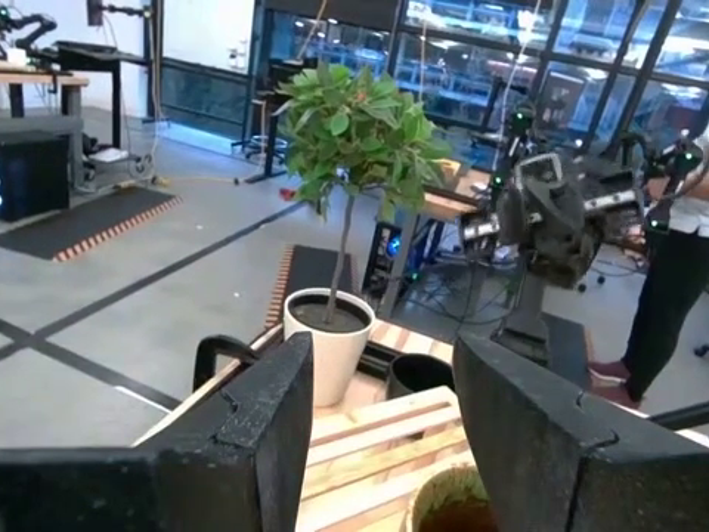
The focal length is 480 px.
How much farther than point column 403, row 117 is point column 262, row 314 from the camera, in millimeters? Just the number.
2105

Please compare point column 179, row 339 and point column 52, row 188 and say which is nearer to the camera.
point column 179, row 339

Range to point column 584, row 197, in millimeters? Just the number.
531

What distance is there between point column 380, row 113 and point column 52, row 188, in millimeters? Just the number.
3588

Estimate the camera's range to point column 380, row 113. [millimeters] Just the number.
561

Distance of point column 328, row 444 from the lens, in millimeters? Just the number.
426

